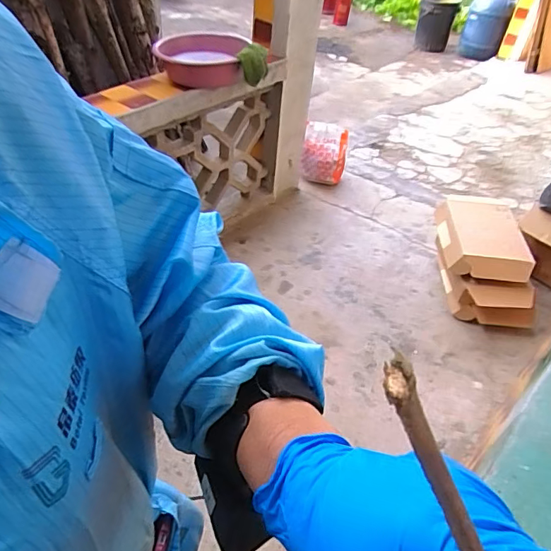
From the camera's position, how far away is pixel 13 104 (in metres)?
0.186

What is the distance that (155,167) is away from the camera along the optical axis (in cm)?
28.1

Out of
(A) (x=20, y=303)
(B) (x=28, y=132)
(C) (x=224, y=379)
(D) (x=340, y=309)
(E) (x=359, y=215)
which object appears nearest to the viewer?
(A) (x=20, y=303)

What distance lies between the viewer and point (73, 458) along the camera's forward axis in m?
0.205

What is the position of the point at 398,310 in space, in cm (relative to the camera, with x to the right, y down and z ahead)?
(50.5, 14.4, 191.6)

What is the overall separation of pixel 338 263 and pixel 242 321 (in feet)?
5.866

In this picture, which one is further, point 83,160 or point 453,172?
point 453,172

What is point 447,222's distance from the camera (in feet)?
6.177

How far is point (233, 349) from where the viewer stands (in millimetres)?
264

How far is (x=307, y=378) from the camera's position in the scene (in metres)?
0.282

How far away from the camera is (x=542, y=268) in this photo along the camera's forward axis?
1.970 metres

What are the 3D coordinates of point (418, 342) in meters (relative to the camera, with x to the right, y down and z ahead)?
(0.544, 0.258, 1.782)

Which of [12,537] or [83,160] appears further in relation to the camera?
[83,160]

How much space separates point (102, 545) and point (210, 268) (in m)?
0.182

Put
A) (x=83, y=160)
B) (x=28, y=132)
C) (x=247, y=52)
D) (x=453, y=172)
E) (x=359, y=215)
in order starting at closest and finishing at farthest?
(x=28, y=132) → (x=83, y=160) → (x=247, y=52) → (x=359, y=215) → (x=453, y=172)

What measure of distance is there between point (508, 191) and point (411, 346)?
137.1cm

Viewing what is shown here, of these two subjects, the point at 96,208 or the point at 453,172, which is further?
the point at 453,172

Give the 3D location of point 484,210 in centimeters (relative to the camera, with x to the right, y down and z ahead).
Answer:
(85.2, -26.4, 192.9)

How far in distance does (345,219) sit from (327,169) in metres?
0.295

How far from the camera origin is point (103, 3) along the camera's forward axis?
1777 millimetres

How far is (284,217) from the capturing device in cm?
225.3

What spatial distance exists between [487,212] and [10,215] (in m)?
2.036

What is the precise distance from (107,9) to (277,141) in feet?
2.850
